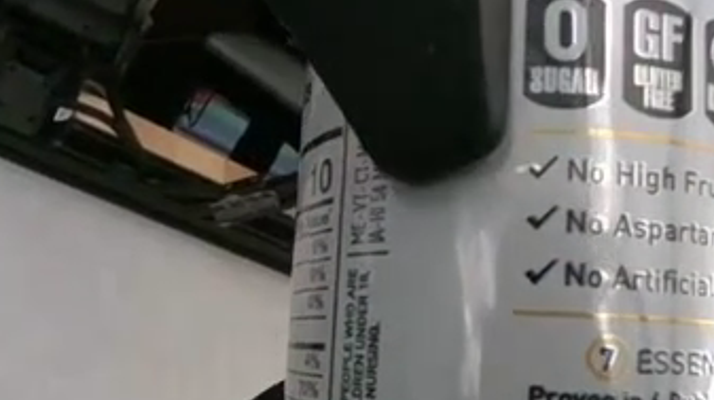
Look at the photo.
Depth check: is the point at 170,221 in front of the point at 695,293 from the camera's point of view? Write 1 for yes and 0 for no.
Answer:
0
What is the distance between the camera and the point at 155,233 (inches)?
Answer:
19.9
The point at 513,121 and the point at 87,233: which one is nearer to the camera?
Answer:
point at 513,121
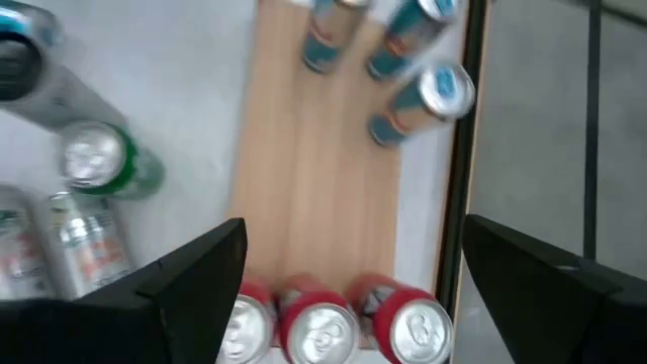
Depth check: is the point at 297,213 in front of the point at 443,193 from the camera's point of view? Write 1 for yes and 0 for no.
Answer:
1
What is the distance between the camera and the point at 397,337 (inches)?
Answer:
10.1
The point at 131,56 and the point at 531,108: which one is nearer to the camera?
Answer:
point at 131,56
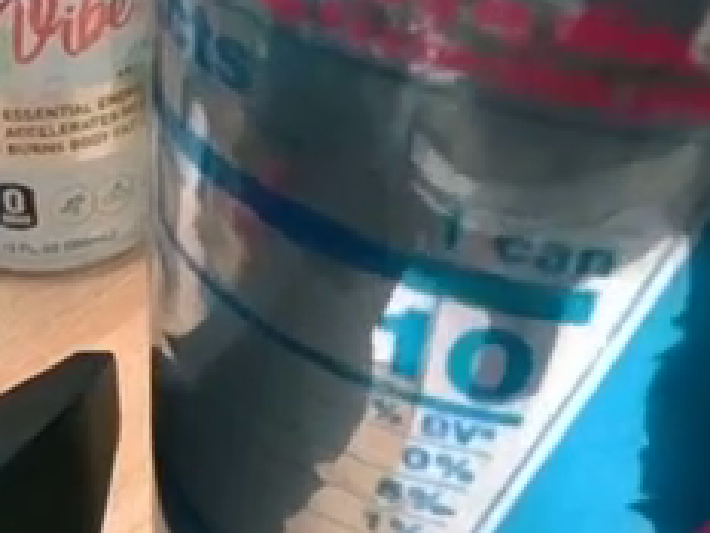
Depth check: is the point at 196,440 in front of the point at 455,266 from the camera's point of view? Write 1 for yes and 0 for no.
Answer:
0
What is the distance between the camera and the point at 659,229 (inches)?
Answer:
2.5
